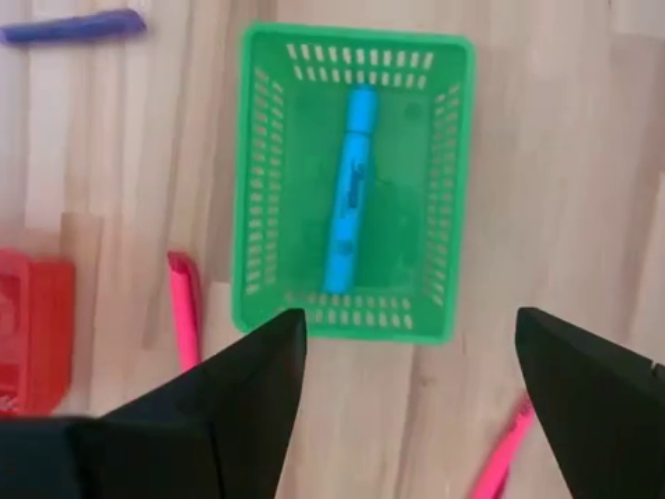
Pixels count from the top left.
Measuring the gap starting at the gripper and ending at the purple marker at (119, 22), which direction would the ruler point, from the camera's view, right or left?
Left.
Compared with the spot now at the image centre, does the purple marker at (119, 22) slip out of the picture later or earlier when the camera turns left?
Later.
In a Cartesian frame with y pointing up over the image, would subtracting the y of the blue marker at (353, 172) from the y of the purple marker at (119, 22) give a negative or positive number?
Positive.
